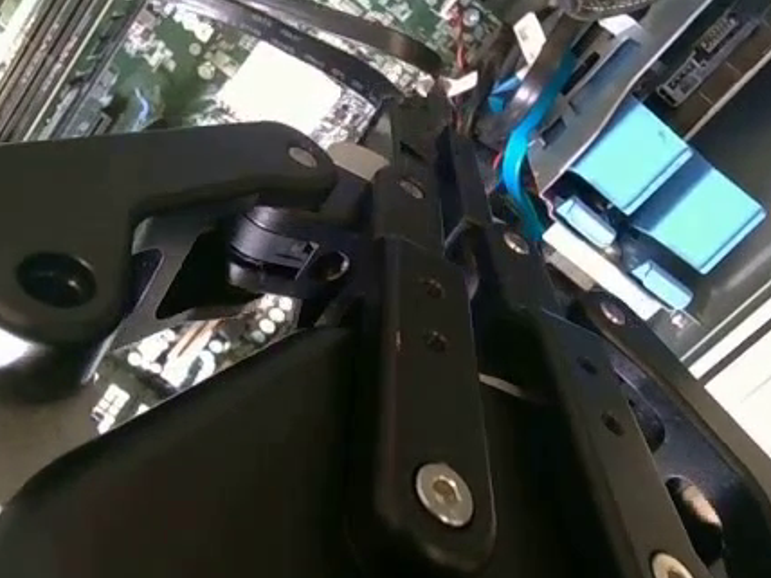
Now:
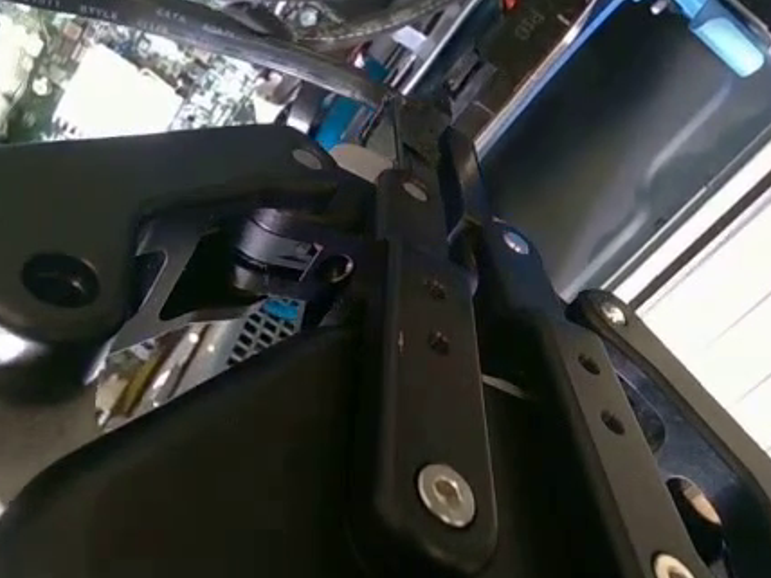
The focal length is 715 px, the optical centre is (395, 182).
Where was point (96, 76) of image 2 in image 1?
[265, 62]
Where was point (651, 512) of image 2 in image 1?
on the gripper
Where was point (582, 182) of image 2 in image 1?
[761, 162]
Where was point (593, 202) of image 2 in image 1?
out of view
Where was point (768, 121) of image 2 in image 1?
out of view
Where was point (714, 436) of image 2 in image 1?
on the gripper
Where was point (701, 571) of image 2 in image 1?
on the gripper
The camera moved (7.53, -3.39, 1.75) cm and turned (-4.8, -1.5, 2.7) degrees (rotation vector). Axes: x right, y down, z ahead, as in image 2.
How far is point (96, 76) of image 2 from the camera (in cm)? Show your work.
Match in image 1: (265, 62)
Lens distortion: small
With the camera's turn undone = (265, 62) rotated by (4.8, 1.5, -2.7) degrees = (275, 6)
Parallax in x = 275 − 96 = 179 px
Pixels from centre = 275 − 395 = -120 px
Depth = (focal length × move right − pixels from centre × move ahead) ÷ parallax = (715 × 7.53 − (-120) × 1.75) ÷ 179 = (5383.95 − (-210)) ÷ 179 = 5593.95 ÷ 179 = 31.3 cm
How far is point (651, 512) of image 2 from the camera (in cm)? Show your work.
Match in image 1: it moves with the camera, so can't triangulate
Depth by eye ≈ 7.0 cm
